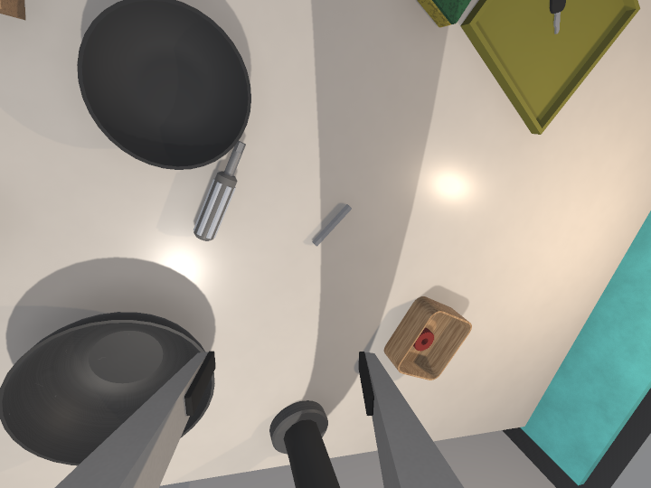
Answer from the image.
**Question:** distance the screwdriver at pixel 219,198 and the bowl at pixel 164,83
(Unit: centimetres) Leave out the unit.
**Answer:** 11.0

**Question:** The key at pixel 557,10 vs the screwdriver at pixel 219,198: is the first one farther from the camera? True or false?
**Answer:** True.

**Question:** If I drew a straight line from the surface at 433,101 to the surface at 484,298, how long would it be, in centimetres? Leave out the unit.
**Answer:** 34.8

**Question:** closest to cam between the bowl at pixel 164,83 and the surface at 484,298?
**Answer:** bowl at pixel 164,83

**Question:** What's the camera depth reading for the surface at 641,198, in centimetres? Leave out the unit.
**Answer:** 63.2

